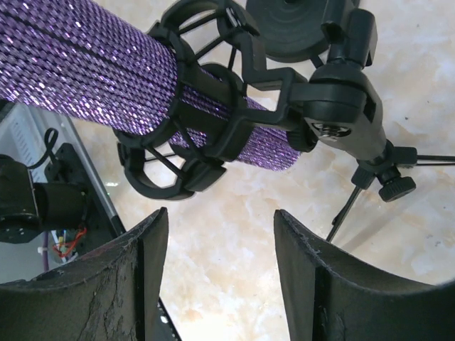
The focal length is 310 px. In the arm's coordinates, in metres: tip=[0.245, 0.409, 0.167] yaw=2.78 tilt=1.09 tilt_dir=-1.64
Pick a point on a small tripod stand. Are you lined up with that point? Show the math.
Small tripod stand: pixel (354, 107)
Spot straight below the gripper: (305, 216)
Error right in the image ~ 0.067 m
Error up in the image ~ 0.029 m
Image right, in the arm's axes = (cos(yaw), sin(yaw)) = (cos(2.78), sin(2.78)) = (-0.935, 0.354)
Image up, in the arm's axes = (-sin(yaw), cos(yaw)) = (-0.354, -0.935)
Move = error right * image right + error up * image up = 0.067 * (-0.935, 0.354) + 0.029 * (-0.354, -0.935) = (-0.073, -0.003) m
Target = tip + move = (0.245, 0.409) + (-0.073, -0.003) = (0.172, 0.406) m
Length of the move = sqrt((-0.073)**2 + (-0.003)**2) = 0.073 m
Lined up (within 0.02 m)? 0.073 >= 0.02, so no
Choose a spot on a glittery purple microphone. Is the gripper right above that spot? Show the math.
Glittery purple microphone: pixel (70, 63)
Spot straight below the gripper: (305, 216)
Error right in the image ~ -0.006 m
Error up in the image ~ 0.045 m
Image right, in the arm's axes = (cos(yaw), sin(yaw)) = (cos(2.78), sin(2.78)) = (-0.935, 0.354)
Image up, in the arm's axes = (-sin(yaw), cos(yaw)) = (-0.354, -0.935)
Move = error right * image right + error up * image up = -0.006 * (-0.935, 0.354) + 0.045 * (-0.354, -0.935) = (-0.010, -0.044) m
Target = tip + move = (0.245, 0.409) + (-0.010, -0.044) = (0.235, 0.365) m
Length of the move = sqrt((-0.010)**2 + (-0.044)**2) = 0.045 m
Lined up (within 0.02 m)? 0.045 >= 0.02, so no
